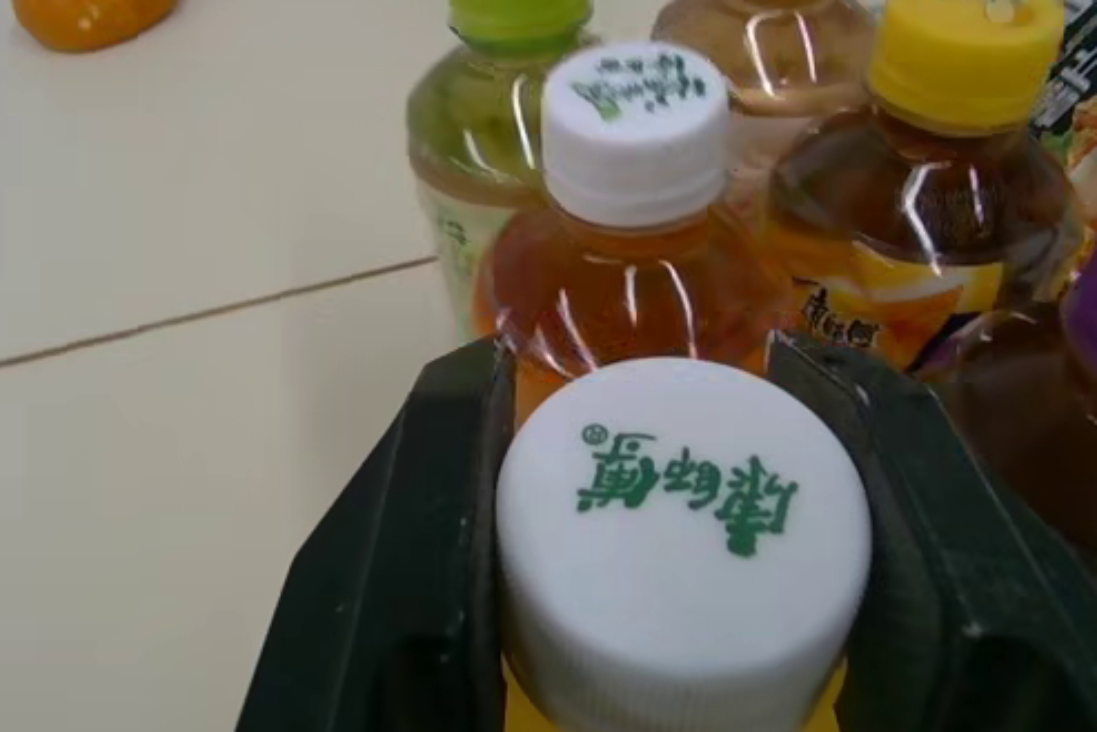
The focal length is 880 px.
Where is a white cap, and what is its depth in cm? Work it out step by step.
Location: (686, 526)
Edges: (503, 569), (866, 569)
Size in pixels = 866 - 503 = 363 px
Actual size ~ 2.8 cm
Depth = focal length * actual size / size in pixels = 880 * 2.8 / 363 = 6.8 cm
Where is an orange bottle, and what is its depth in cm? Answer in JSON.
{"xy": [633, 270], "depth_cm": 14.1}
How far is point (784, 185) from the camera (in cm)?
17.8
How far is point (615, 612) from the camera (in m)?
0.064
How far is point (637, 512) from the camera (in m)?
0.070
